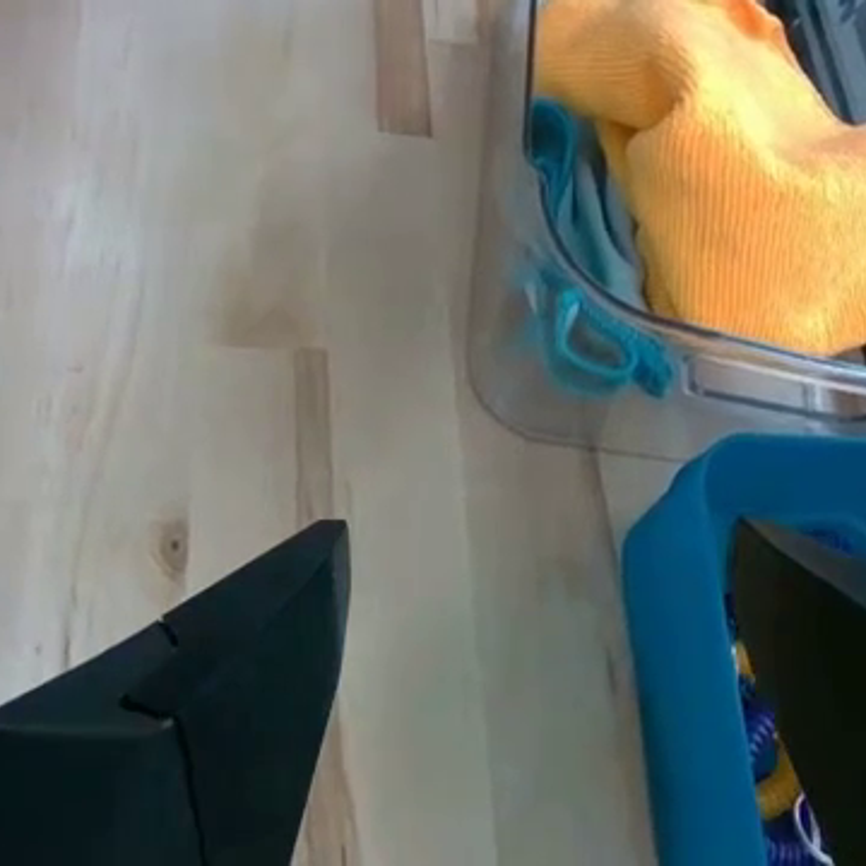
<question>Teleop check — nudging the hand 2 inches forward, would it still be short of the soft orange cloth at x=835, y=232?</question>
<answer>yes</answer>
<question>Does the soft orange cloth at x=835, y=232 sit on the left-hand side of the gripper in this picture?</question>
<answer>no</answer>
